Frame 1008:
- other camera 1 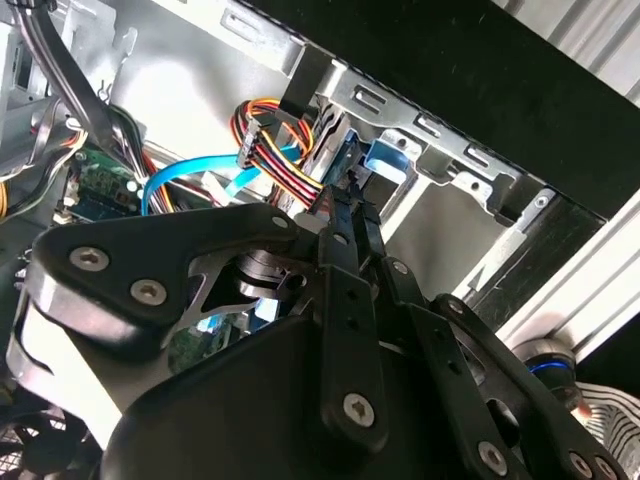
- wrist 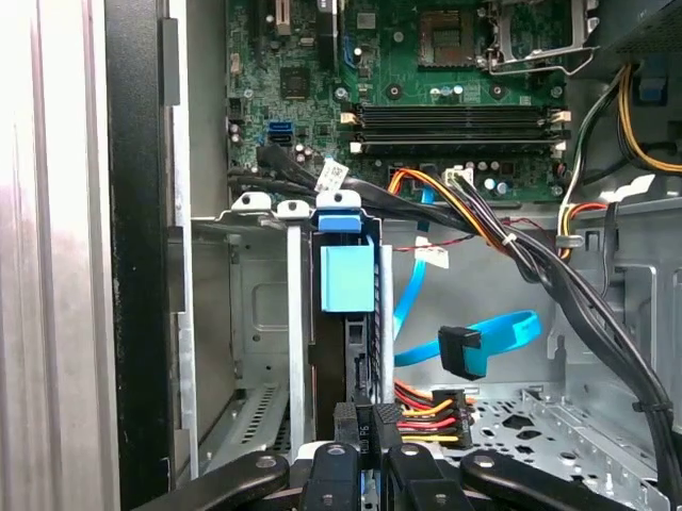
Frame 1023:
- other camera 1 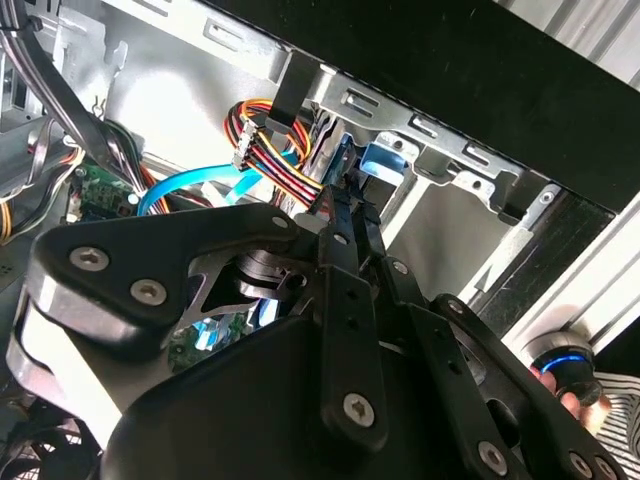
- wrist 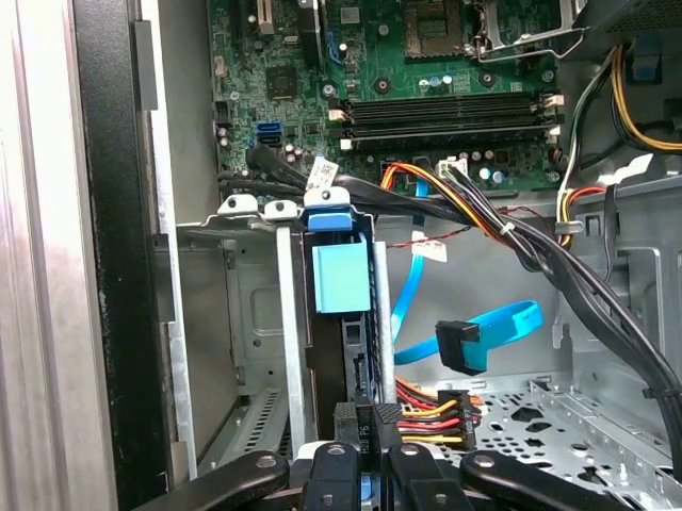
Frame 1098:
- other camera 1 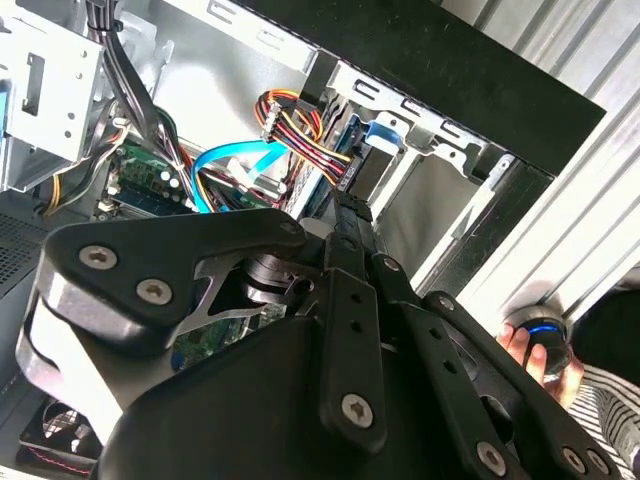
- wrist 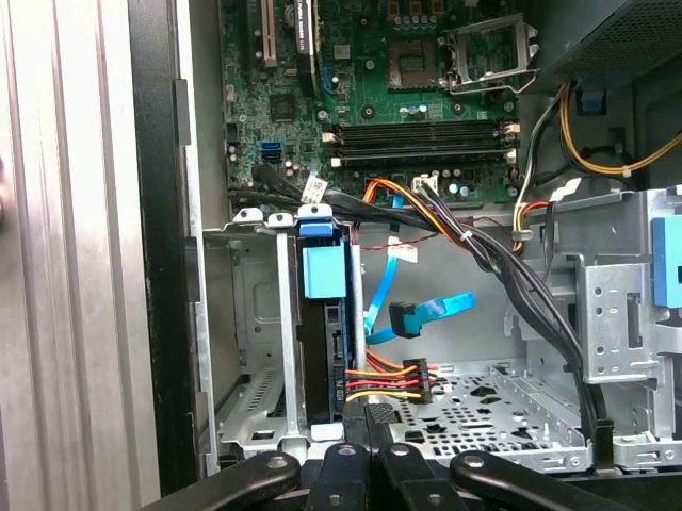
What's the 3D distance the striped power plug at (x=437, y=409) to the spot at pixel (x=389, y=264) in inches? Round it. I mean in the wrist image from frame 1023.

6

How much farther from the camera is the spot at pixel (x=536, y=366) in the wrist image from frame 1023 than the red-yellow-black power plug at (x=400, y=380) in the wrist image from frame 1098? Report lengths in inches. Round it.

4

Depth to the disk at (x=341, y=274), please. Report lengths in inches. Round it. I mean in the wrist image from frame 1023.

6

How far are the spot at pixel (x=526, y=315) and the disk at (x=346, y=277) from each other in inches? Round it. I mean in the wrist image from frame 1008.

3

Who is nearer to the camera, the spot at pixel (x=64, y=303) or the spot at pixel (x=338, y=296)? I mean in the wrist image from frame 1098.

spot at pixel (x=338, y=296)

